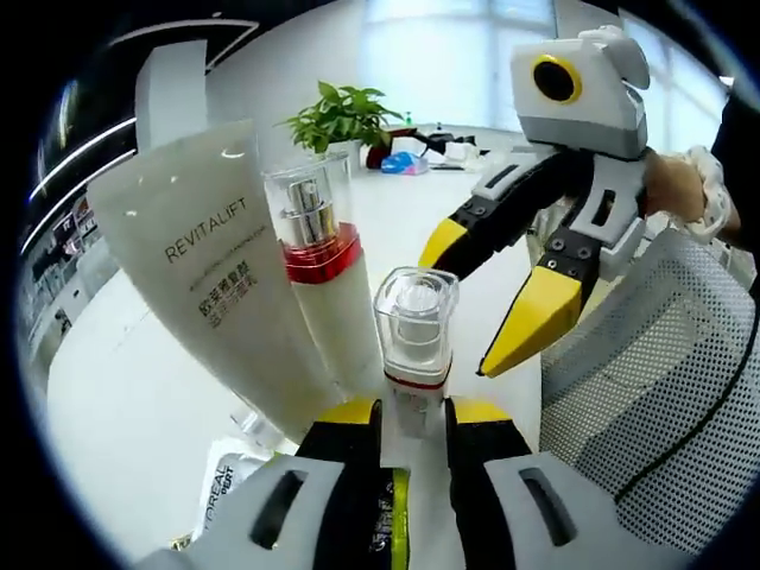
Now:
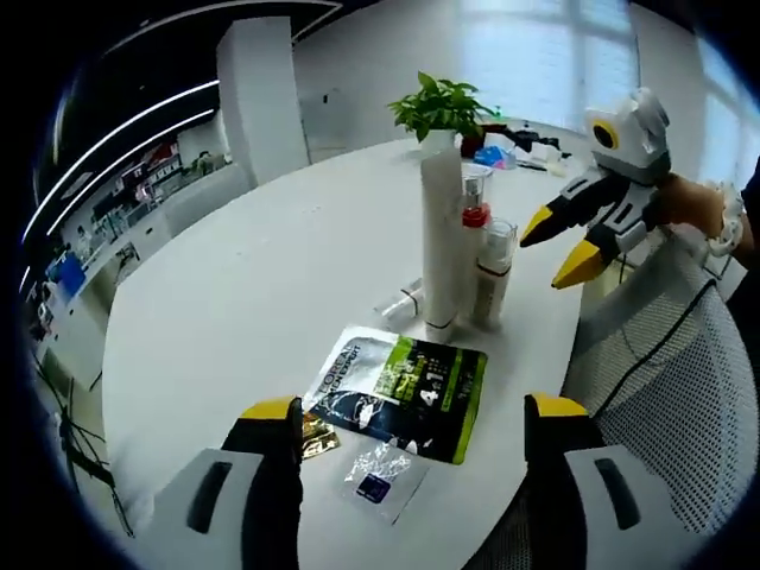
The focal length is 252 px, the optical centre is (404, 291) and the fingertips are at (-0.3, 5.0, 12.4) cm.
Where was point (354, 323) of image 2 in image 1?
[222, 432]
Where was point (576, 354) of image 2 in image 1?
[544, 414]
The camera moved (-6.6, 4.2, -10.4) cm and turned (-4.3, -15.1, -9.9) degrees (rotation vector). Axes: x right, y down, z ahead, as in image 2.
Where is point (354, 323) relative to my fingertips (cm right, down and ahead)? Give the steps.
Same point in image 1: (222, 432)
Lens distortion: too large to triangulate
Depth ~ 29.2 cm
Right of the camera = (x - centre x) * depth / focal length = (354 - 404) * 29.2 / 252 = -5.8 cm
Down from the camera = (y - centre y) * depth / focal length = (323 - 291) * 29.2 / 252 = 3.7 cm
From the fingertips = (right, down, depth) - fingertips = (-5.8, 3.7, 29.2) - (-0.3, 5.0, 12.4) = (-5.5, -1.3, 16.8) cm
If I closed now, would that point be between the fingertips? no
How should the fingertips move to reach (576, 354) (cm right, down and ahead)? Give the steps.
Same point in image 1: (544, 414)
Lens distortion: too large to triangulate
Depth ~ 24.8 cm
Right of the camera ~ 21.1 cm
Down from the camera ~ 7.6 cm
From the fingertips = (right, down, depth) - fingertips = (21.1, 7.6, 24.8) - (-0.3, 5.0, 12.4) = (21.4, 2.6, 12.4) cm
If I closed now, would that point be between the fingertips? no
